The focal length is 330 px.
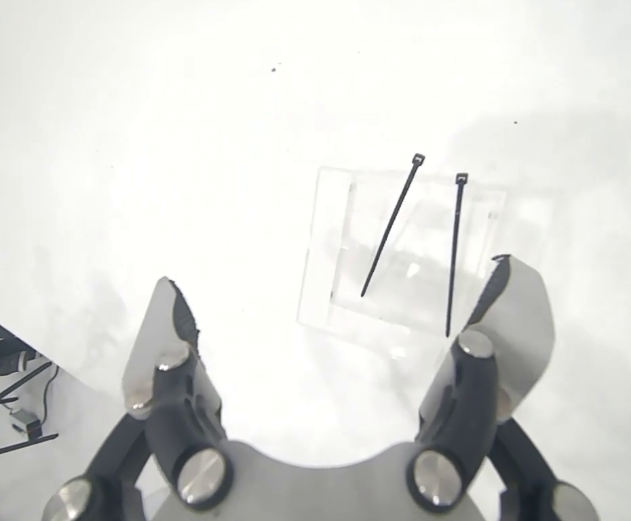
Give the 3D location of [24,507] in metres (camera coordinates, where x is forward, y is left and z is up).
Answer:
(2.711, 2.555, -2.185)

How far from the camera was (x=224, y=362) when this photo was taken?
10.70 inches

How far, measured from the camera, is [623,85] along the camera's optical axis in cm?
13.1

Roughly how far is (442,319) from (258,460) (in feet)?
0.494

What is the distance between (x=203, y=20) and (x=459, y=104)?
0.199 m

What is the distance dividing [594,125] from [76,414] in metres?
2.689

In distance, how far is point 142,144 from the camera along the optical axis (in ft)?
0.935

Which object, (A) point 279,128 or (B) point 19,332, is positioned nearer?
(A) point 279,128

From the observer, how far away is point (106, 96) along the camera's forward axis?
0.980 ft

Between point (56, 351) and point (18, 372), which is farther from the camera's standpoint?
point (18, 372)

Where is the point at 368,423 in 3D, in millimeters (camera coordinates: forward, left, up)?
(211, -40, -116)

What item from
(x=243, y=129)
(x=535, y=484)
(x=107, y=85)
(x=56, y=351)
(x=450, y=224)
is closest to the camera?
(x=535, y=484)

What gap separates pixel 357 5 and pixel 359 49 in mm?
24

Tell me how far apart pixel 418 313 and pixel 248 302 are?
0.134m

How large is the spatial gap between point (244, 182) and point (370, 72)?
11.4 centimetres

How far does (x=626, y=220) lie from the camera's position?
0.136m

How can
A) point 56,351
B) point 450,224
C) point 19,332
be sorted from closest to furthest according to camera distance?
point 450,224
point 56,351
point 19,332

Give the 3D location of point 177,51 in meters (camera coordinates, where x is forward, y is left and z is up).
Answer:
(0.250, 0.107, 0.165)

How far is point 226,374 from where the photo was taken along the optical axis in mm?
272

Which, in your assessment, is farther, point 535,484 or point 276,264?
point 276,264

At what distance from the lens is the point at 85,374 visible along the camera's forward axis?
0.384 metres

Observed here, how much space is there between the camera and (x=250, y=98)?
22.5cm

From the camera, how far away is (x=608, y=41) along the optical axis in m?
0.132
